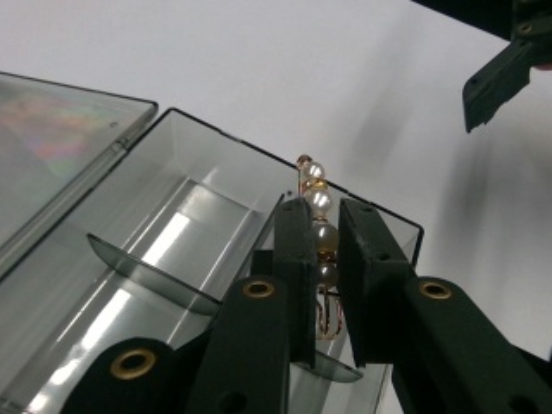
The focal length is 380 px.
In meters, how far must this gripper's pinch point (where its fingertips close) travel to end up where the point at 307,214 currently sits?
0.023

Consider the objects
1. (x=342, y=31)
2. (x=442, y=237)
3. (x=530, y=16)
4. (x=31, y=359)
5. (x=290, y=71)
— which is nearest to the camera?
(x=31, y=359)

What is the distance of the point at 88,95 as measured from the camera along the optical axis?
0.727 ft

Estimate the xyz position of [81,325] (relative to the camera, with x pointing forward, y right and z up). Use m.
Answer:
(0.154, -0.078, -0.048)

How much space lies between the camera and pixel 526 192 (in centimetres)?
24.7

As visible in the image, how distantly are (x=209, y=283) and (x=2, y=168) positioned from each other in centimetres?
11.7

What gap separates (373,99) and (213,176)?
14.3 cm

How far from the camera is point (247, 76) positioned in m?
0.257

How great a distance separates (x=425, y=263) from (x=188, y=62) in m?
0.196

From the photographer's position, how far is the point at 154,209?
0.189 m

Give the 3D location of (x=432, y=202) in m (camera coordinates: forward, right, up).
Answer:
(0.226, 0.096, 0.003)

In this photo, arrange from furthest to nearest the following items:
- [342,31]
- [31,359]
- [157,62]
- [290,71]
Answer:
[342,31] > [290,71] > [157,62] > [31,359]

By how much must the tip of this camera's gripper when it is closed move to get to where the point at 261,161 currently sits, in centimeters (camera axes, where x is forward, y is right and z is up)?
(5.2, -2.0, 2.8)

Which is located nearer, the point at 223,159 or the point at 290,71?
the point at 223,159

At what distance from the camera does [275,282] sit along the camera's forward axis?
0.072 metres

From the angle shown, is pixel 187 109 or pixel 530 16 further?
pixel 187 109

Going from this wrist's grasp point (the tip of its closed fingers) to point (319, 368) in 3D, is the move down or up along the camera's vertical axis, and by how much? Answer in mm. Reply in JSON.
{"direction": "down", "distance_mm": 57}

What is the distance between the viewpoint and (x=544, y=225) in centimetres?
23.4

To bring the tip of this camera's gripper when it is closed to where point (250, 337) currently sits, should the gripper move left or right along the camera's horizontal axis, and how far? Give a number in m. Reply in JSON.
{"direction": "left", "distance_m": 0.018}

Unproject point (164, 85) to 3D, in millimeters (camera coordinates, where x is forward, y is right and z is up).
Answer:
(238, -70, 77)

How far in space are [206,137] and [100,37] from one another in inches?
5.65

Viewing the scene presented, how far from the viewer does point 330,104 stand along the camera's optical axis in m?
0.258

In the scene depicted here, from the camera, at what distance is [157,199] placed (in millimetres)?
193

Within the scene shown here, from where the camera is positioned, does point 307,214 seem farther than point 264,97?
No

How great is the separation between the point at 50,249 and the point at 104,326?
0.138ft

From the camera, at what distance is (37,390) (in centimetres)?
13.9

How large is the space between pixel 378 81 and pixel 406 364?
9.95 inches
